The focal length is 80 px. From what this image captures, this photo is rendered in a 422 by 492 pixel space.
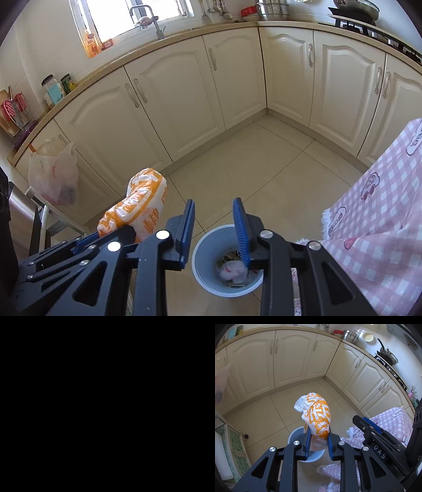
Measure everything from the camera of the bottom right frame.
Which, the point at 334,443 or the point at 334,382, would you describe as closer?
the point at 334,443

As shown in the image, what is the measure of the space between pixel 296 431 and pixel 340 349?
1143 millimetres

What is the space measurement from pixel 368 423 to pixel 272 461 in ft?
0.47

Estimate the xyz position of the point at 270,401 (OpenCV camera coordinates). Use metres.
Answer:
(-0.567, -0.078, 0.812)

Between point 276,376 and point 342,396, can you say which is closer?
point 276,376

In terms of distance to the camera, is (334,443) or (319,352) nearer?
(334,443)

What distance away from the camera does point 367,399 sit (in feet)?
3.06

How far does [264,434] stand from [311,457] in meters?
0.48

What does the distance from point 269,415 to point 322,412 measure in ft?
2.63

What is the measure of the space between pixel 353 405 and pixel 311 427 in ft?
3.89

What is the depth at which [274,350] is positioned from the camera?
0.47m

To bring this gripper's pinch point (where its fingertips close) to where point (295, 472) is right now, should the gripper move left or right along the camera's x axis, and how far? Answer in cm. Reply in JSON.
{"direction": "left", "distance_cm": 1.7}

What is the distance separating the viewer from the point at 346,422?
988mm

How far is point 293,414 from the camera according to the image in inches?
32.65

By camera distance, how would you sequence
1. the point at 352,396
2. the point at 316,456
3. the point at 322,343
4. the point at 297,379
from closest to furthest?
the point at 316,456 < the point at 322,343 < the point at 297,379 < the point at 352,396

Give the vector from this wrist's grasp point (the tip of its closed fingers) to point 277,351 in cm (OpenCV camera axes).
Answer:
(-35.5, -53.7, 36.8)

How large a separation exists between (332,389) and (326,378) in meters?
0.24

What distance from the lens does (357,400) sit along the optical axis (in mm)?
1053

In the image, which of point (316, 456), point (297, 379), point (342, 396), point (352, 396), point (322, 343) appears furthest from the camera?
point (342, 396)

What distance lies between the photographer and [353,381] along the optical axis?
982 millimetres

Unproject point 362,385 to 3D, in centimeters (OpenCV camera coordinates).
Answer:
(57.5, -29.5, 90.6)

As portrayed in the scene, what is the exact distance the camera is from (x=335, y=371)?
3.742 ft

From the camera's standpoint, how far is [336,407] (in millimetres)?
1079

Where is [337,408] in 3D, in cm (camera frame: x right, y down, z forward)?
(25.9, 0.6, 107.2)

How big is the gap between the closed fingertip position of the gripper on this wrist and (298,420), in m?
0.72

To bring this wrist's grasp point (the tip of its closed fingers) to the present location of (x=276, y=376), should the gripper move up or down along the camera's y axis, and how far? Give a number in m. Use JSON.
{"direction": "up", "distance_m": 0.377}

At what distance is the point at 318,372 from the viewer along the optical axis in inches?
45.05
